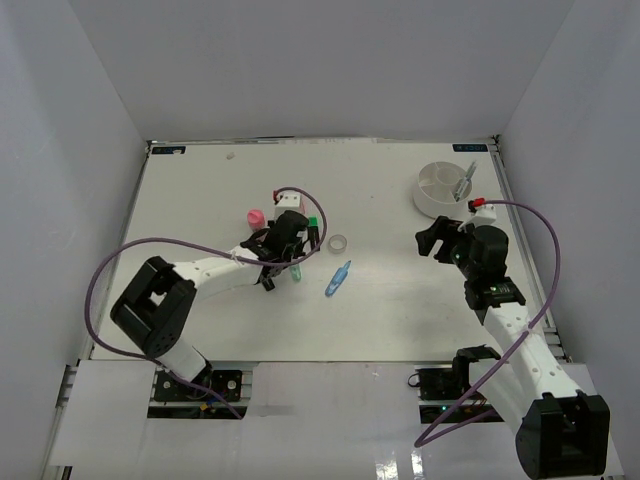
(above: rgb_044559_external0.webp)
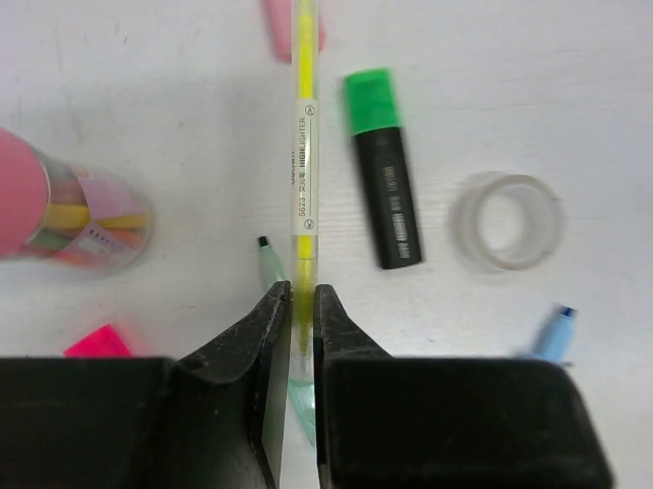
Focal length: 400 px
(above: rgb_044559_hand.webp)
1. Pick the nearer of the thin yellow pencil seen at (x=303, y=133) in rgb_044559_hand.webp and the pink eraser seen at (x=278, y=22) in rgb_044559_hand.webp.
the thin yellow pencil
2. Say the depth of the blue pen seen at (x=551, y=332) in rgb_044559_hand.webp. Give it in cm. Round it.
approx. 22 cm
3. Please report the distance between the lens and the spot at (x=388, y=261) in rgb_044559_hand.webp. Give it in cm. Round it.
approx. 21 cm
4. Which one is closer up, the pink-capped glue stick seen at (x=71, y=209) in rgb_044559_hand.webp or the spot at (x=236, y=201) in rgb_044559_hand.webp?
the pink-capped glue stick seen at (x=71, y=209) in rgb_044559_hand.webp
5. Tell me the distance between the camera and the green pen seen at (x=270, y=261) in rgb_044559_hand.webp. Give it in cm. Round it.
approx. 21 cm
